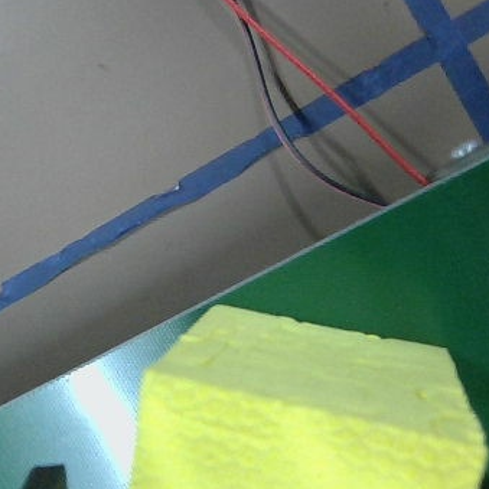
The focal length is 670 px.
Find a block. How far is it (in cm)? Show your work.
Pixel: (312, 472)
Edge pixels: (136, 441), (481, 482)
Size in pixels = sqrt((481 - 136)^2 + (482 - 441)^2) = 347 px
Actual size ≈ 6.6 cm
Distance from the camera = focal length * actual size / size in pixels = 670 * 6.6 / 347 = 12.7 cm
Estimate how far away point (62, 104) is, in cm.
26.7
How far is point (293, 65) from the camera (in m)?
0.241
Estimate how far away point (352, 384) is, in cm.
14.0
